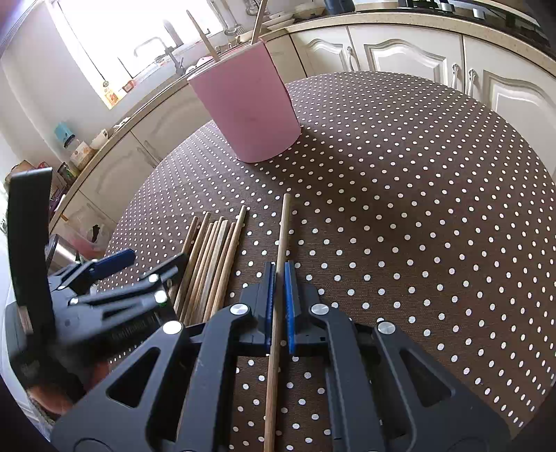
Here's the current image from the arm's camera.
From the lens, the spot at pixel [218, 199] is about 20.9 cm away.
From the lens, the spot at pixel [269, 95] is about 17.6 cm away.
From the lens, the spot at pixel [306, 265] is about 13.2 cm away.
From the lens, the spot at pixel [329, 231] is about 14.0 cm away.
